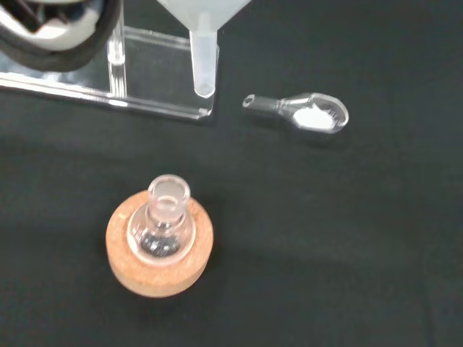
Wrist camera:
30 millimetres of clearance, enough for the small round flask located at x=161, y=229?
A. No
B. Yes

A.

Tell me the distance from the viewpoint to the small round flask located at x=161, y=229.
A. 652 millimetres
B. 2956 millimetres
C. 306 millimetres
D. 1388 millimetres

C.

